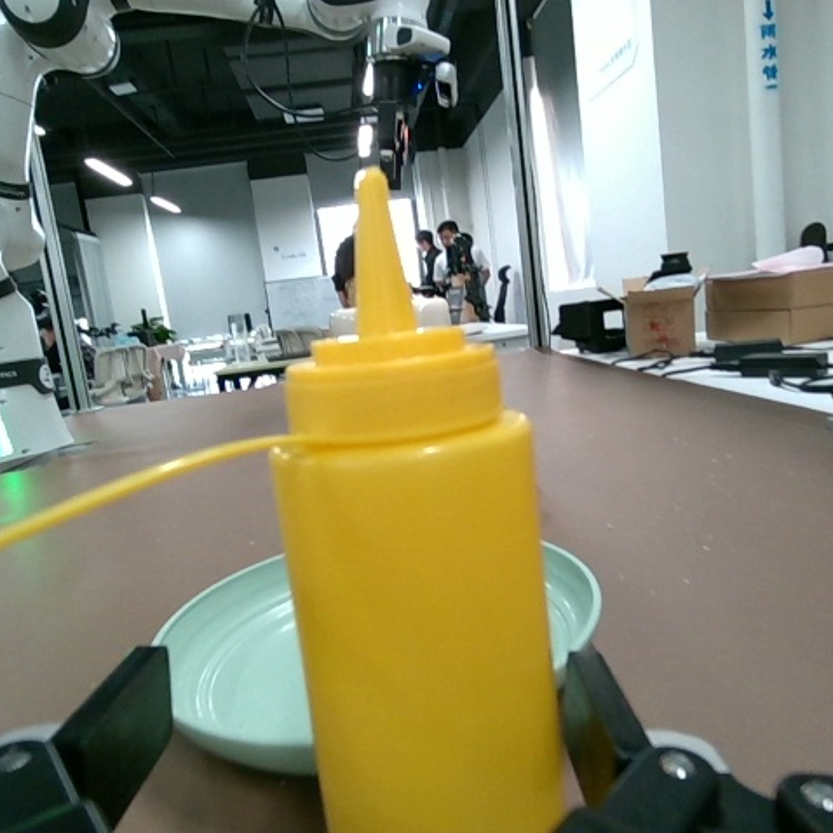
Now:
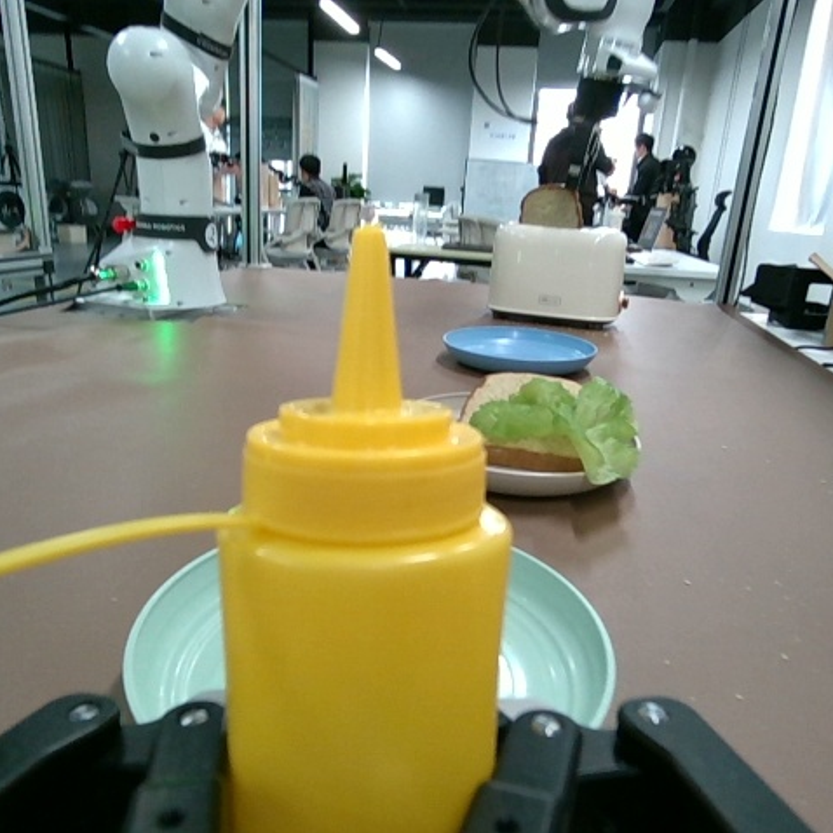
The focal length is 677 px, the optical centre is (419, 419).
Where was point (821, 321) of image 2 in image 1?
[622, 341]
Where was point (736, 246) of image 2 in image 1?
[535, 297]
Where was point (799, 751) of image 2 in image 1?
[748, 598]
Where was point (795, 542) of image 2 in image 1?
[677, 480]
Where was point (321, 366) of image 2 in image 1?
[196, 470]
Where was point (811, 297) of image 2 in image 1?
[607, 323]
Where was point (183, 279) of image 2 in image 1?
[24, 426]
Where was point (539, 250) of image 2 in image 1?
hidden
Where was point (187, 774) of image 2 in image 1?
on the gripper
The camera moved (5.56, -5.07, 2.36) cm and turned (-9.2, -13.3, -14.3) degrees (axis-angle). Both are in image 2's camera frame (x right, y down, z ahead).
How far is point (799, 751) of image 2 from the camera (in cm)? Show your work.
In image 1: (748, 598)
Lens distortion: small
Corrected for the turn = (748, 598) rotated by (9.2, 13.3, 14.3) degrees = (899, 607)
Disparity in y = 607 - 751 = -144 px
Pixels from centre = 607 - 419 = 188 px
Depth = (focal length · move down - pixels from centre · move ahead) / disparity = (677 · (-5.07) - 188 · 2.36) / (-144) = (-3432.39 - 443.68) / (-144) = -3876.07 / (-144) = 26.9 cm
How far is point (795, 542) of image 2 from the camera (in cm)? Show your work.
In image 1: (677, 480)
Lens distortion: small
Corrected for the turn = (677, 480) rotated by (9.2, 13.3, 14.3) degrees = (860, 463)
Disparity in y = 463 - 542 = -79 px
Pixels from centre = 463 - 419 = 44 px
Depth = (focal length · move down - pixels from centre · move ahead) / disparity = (677 · (-5.07) - 44 · 2.36) / (-79) = (-3432.39 - 103.84) / (-79) = -3536.23 / (-79) = 44.8 cm
